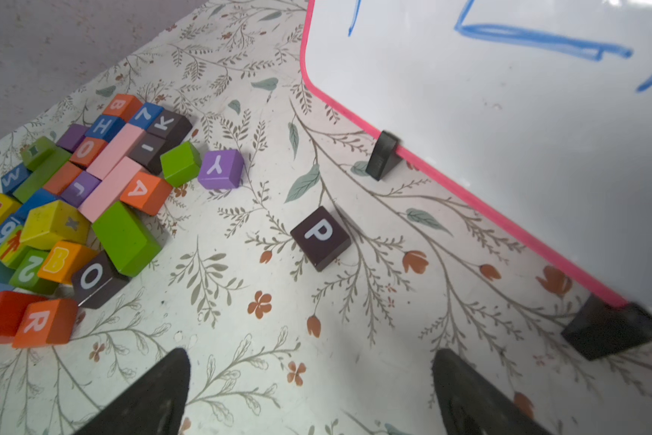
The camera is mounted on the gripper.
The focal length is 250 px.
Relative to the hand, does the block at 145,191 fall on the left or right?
left
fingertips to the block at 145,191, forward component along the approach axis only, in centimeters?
14.2 cm
